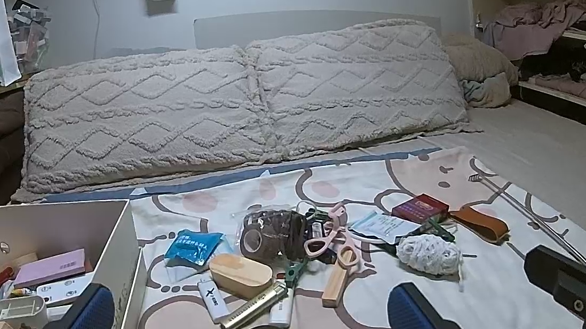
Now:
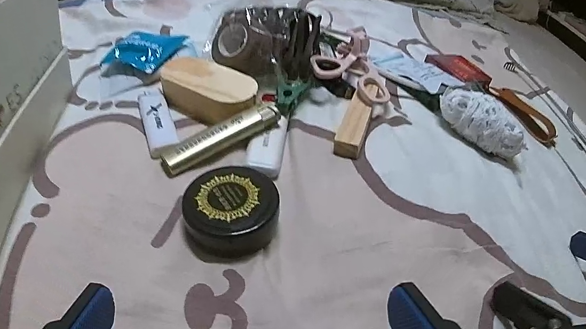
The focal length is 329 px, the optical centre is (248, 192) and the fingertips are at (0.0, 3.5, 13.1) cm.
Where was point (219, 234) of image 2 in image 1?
out of view
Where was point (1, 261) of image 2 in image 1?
out of view
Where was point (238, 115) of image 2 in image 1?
[262, 294]
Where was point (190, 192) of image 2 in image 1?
out of view
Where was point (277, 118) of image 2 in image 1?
[286, 291]
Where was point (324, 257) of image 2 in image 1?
out of view
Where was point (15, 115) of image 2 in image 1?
[128, 302]
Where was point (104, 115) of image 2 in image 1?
[176, 296]
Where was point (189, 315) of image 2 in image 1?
out of view
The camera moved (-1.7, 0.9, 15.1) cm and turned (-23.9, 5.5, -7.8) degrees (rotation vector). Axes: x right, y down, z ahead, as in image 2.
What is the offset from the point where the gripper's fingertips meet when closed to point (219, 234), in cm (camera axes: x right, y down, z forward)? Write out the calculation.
Same point in image 1: out of view, so can't triangulate
Depth: about 14.5 cm
Right of the camera = (x - centre x) * depth / focal length = (219 - 248) * 14.5 / 329 = -1.3 cm
Down from the camera = (y - centre y) * depth / focal length = (234 - 192) * 14.5 / 329 = 1.9 cm
From the fingertips = (right, down, depth) - fingertips = (-1.3, 1.9, 14.5) - (0.0, 3.5, 13.1) = (-1.3, -1.6, 1.4) cm
Between the fingers? no
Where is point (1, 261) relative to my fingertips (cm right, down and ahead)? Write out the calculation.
Same point in image 1: out of view, so can't triangulate
Depth: about 13.9 cm
Right of the camera: about -13.4 cm
Down from the camera: about 3.7 cm
From the fingertips = (right, down, depth) - fingertips = (-13.4, 3.7, 13.9) - (0.0, 3.5, 13.1) = (-13.4, 0.2, 0.8) cm
Between the fingers? no
